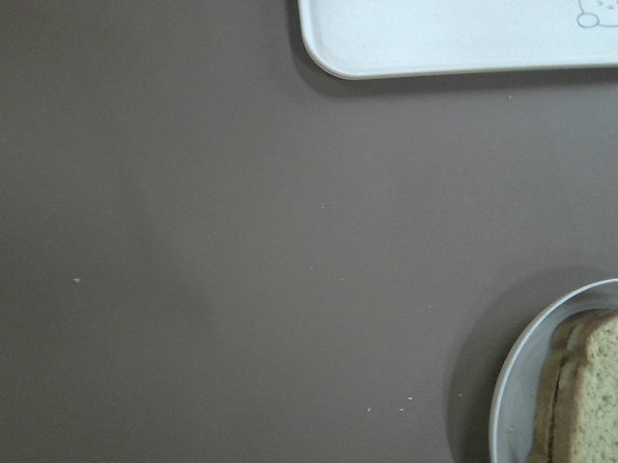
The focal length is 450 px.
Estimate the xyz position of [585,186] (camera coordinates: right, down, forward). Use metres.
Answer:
(0.203, -0.035, 0.329)

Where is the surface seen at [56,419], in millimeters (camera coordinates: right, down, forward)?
(-145, 106, 257)

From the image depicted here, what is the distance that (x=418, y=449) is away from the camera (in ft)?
0.952

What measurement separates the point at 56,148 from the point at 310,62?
0.554ft

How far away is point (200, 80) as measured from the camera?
0.947 ft

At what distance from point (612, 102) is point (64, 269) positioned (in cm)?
40.2

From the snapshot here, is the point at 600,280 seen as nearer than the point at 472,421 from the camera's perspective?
No

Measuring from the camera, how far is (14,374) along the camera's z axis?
0.255 meters

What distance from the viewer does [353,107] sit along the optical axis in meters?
0.305

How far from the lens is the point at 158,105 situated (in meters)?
0.283

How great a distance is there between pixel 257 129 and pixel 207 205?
0.059 metres

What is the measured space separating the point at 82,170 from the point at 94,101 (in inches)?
1.71

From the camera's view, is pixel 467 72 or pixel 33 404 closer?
pixel 33 404

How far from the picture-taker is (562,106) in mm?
332

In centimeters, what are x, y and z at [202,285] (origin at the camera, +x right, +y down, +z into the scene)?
(-6.6, 3.1, 27.8)

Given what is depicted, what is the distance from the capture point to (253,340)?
28.0cm

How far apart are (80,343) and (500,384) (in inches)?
9.98

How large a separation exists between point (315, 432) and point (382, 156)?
7.26 inches

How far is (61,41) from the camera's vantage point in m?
0.276

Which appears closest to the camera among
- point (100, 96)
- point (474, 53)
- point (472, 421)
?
point (100, 96)

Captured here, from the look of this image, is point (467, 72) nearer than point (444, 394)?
No

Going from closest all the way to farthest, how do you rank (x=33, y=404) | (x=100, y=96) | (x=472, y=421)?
(x=33, y=404) → (x=100, y=96) → (x=472, y=421)

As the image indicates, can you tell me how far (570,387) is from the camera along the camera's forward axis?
0.267 metres
